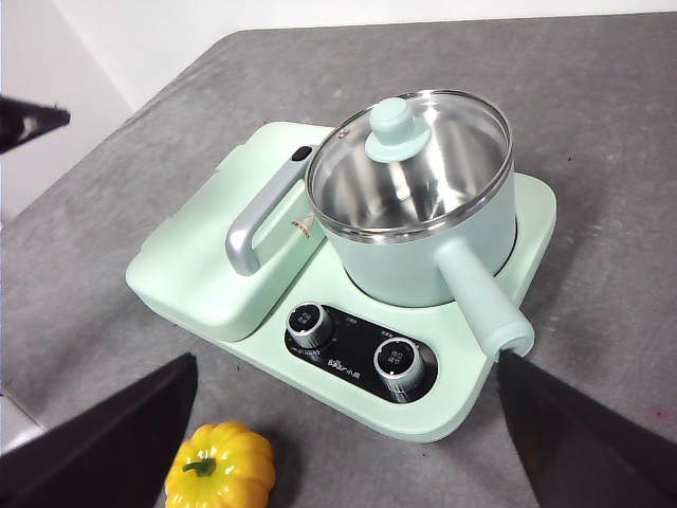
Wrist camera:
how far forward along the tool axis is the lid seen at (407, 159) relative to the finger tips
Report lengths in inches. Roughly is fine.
Roughly 10 in ahead of the tips.
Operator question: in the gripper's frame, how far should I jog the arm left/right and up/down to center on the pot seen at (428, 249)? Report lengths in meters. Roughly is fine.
Move the gripper 0.05 m right and 0.04 m down.
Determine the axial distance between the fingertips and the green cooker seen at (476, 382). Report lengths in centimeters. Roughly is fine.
Looks like 17 cm.
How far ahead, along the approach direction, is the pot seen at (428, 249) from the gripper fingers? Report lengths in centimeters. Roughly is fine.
About 19 cm along the axis.
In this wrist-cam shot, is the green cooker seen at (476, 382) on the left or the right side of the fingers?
Right, no doubt.
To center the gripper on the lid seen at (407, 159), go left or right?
Confirmed: right.
